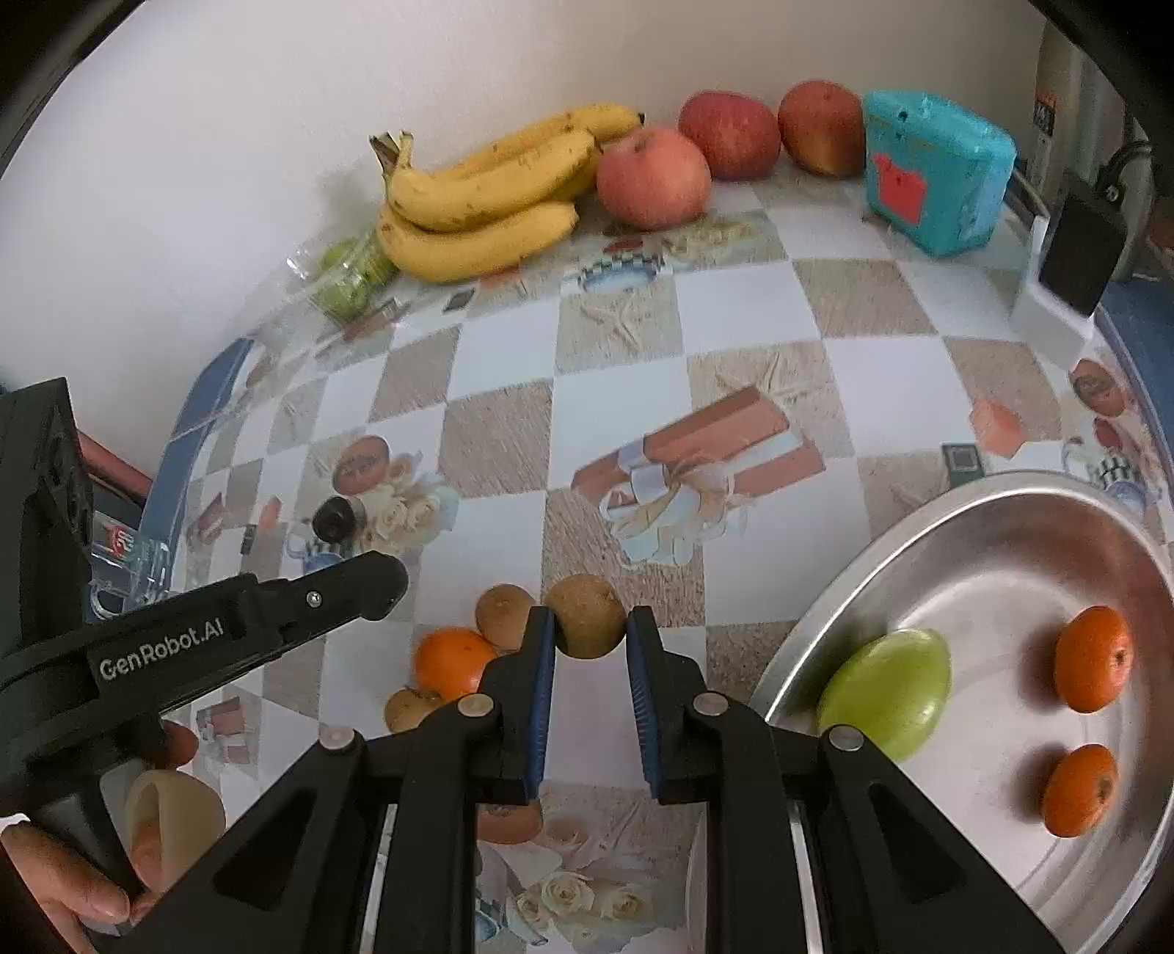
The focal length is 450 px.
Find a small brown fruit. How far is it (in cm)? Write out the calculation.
Location: (588, 610)
Opposite edges: (572, 575), (603, 655)
Span in pixels = √((603 - 572)² + (655 - 575)²) = 86 px
Actual span ≈ 2.5 cm
Depth = focal length × actual span / span in pixels = 450 × 2.5 / 86 = 13.1 cm
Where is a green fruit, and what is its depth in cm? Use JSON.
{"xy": [890, 690], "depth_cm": 9.8}
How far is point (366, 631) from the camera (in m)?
0.208
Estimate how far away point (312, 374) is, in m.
0.326
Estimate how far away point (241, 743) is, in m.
0.212
